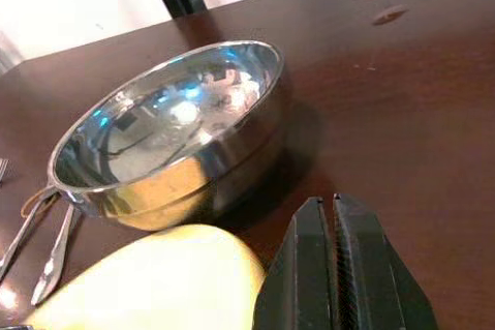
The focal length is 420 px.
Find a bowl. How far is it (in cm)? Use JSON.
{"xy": [169, 149], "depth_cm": 31.8}
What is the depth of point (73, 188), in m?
0.248
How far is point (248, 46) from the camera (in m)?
0.305
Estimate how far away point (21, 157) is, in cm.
53.4
